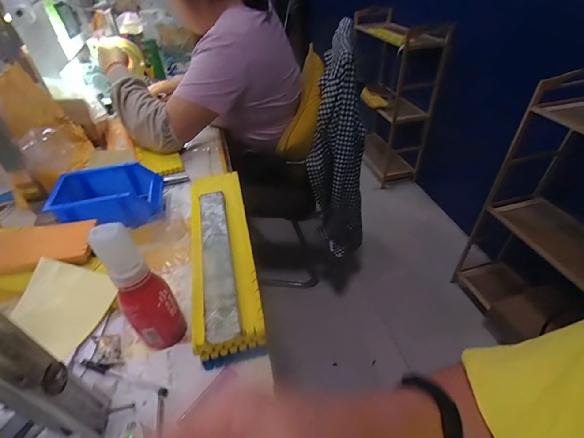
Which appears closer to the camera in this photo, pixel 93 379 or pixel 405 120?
pixel 93 379

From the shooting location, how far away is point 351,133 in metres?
0.890

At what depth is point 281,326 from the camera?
135.9 cm

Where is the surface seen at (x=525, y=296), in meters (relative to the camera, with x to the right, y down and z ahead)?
(0.896, 0.295, 1.217)

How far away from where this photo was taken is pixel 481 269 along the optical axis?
1.382 meters

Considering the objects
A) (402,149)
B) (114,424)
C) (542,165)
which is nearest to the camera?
(114,424)

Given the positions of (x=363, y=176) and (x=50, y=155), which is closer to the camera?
(x=50, y=155)

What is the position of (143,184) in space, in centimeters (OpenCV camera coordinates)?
(-31.6, -7.3, 67.6)

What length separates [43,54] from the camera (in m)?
0.827

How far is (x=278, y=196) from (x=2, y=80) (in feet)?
2.382

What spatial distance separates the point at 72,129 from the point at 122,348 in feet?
1.658

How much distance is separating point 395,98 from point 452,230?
720 millimetres

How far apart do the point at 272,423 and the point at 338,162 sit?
2.754ft

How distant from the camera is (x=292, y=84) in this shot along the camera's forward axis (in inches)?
36.43

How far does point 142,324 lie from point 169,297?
4.3cm

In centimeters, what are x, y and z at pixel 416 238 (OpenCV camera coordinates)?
(62.0, 9.6, 158.8)

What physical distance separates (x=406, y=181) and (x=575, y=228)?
99.1cm

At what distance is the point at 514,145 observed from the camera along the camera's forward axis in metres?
1.101

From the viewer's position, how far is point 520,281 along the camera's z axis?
1276mm

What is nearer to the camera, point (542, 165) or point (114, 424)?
point (114, 424)

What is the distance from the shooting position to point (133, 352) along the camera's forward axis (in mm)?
421

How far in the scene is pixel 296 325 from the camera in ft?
4.469

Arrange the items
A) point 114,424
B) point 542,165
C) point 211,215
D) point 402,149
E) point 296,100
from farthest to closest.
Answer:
1. point 402,149
2. point 542,165
3. point 296,100
4. point 211,215
5. point 114,424
